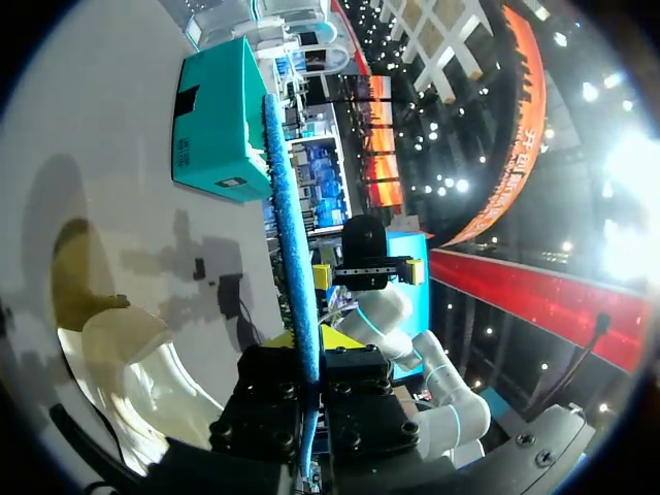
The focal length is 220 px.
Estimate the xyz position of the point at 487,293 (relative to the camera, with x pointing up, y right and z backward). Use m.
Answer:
(-0.907, 3.200, -3.306)

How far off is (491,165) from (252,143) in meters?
4.70

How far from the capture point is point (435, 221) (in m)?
5.27

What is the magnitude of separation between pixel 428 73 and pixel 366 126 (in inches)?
102.95

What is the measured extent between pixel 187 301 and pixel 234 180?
24.1 centimetres

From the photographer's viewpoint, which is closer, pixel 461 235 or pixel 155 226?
pixel 155 226

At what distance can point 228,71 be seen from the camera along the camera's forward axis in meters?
0.27

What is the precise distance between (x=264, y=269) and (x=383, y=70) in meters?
7.44

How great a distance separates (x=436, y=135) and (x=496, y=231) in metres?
2.88

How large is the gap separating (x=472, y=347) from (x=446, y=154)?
193.04 inches

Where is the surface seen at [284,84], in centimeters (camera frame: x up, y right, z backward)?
(423.1, -101.5, -445.0)

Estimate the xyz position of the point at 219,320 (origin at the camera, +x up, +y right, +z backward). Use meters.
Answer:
(-0.149, -0.212, -0.392)

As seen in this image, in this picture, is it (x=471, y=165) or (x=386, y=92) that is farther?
(x=386, y=92)

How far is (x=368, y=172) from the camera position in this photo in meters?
6.16

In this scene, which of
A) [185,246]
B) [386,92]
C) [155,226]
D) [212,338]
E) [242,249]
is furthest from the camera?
[386,92]

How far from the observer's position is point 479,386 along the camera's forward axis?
3.62 m

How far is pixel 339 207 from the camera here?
248.91 inches

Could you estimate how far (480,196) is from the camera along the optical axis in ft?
12.18

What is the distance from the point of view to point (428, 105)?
4.52 m

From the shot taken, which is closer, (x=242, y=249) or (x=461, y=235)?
(x=242, y=249)

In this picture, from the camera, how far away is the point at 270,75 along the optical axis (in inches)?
155.70

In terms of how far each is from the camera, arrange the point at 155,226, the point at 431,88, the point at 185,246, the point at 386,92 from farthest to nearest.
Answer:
1. the point at 386,92
2. the point at 431,88
3. the point at 185,246
4. the point at 155,226

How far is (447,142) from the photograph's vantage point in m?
4.34
